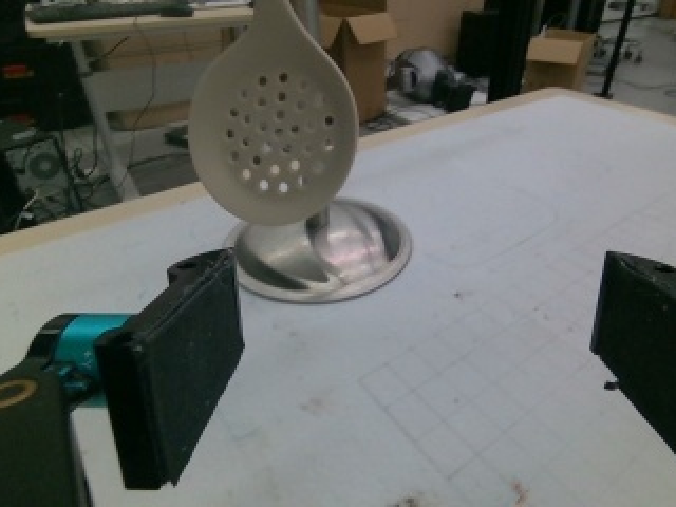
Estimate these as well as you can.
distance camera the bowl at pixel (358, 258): around 0.345m
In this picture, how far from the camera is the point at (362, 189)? around 0.451m
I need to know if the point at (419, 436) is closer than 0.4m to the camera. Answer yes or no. yes
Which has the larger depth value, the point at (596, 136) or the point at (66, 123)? the point at (66, 123)
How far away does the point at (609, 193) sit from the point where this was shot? around 0.429m
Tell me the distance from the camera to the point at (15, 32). around 2.187m
